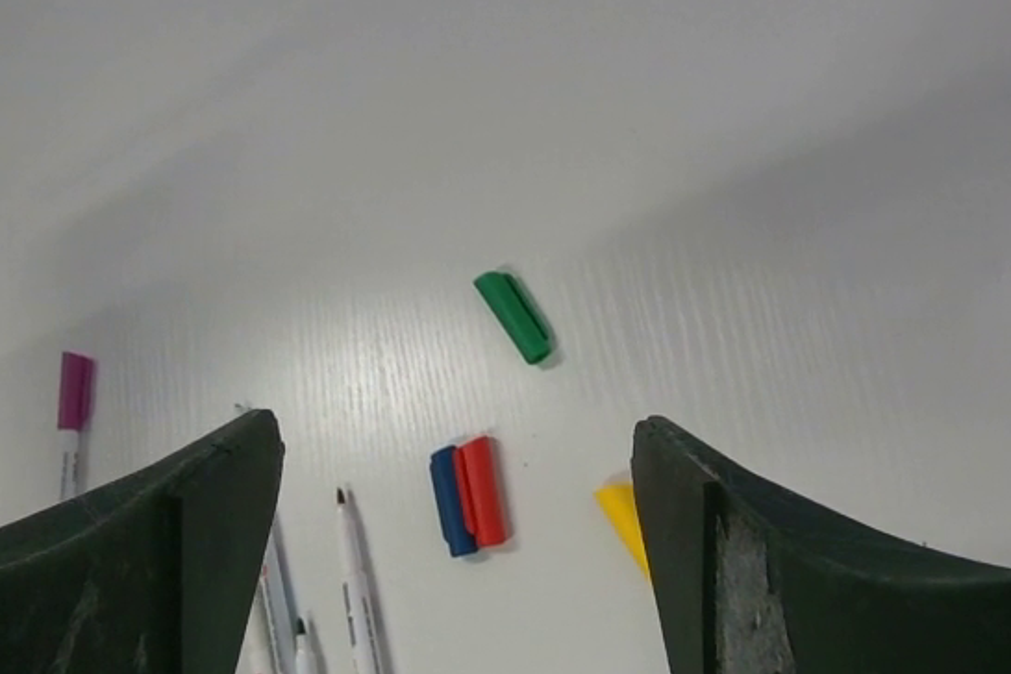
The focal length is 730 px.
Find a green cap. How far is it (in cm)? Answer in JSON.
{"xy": [500, 291], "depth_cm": 28.7}
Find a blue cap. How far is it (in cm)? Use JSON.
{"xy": [456, 534], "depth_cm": 27.4}
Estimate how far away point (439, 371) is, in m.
0.300
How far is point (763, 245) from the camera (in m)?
0.259
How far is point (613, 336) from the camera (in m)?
0.274
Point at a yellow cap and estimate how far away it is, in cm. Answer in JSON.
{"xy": [615, 497], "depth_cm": 25.4}
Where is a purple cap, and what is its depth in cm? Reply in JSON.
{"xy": [76, 374], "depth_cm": 37.7}
